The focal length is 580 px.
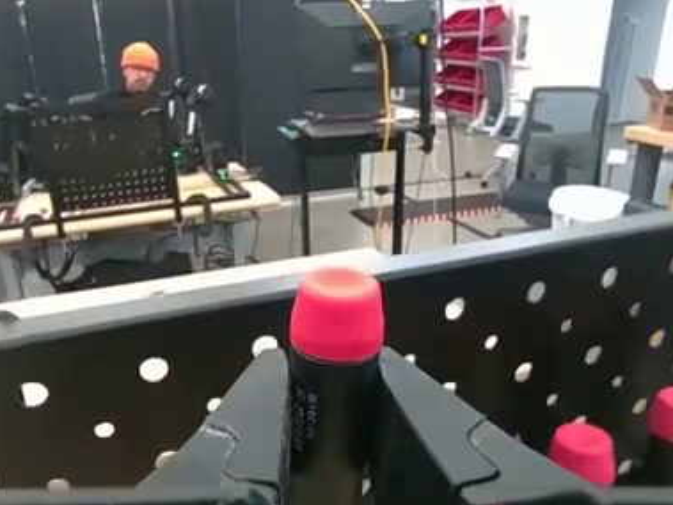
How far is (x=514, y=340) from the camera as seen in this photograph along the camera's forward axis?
16.1 centimetres

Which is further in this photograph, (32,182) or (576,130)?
(576,130)

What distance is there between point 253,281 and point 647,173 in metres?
2.56

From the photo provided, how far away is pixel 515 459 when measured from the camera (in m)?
0.07

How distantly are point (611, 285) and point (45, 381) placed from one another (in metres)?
0.15

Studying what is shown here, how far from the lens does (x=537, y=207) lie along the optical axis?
3399 millimetres

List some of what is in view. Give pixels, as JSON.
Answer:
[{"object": "orange cap", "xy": [139, 57]}]

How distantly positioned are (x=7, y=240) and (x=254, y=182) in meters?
0.98

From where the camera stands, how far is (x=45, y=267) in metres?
2.26

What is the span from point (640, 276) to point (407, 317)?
3.00 inches

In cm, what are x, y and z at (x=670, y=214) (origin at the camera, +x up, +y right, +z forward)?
(1.1, 9.7, 17.8)

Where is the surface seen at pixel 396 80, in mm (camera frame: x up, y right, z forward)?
(738, 252, 2559)

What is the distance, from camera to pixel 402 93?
103.07 inches

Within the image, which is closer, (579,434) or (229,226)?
(579,434)

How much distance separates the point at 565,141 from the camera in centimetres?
357.7

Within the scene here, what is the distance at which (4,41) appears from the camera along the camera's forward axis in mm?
3297

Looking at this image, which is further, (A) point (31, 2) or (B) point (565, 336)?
(A) point (31, 2)

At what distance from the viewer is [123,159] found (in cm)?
207.8
